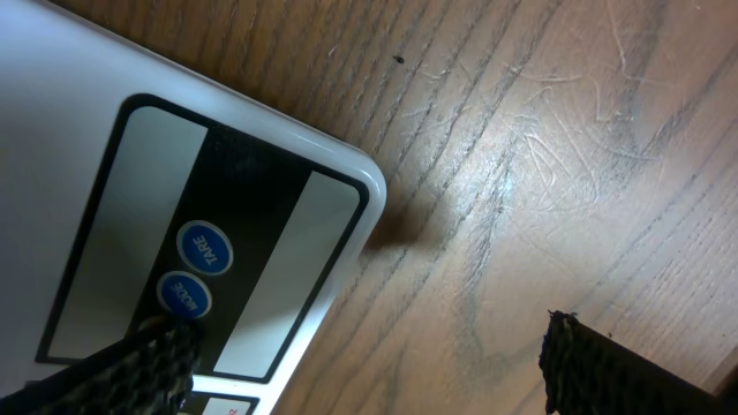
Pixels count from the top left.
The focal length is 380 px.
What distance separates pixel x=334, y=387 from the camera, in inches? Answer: Depth: 5.4 in.
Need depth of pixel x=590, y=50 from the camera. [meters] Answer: 0.110 m.
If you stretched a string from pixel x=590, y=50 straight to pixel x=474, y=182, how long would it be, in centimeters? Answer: Close to 5.2 cm.
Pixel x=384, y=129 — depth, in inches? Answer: Roughly 4.1 in from the viewpoint.
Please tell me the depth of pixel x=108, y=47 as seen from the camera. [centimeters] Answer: Close to 6.5 cm.
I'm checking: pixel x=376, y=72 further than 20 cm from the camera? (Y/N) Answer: N
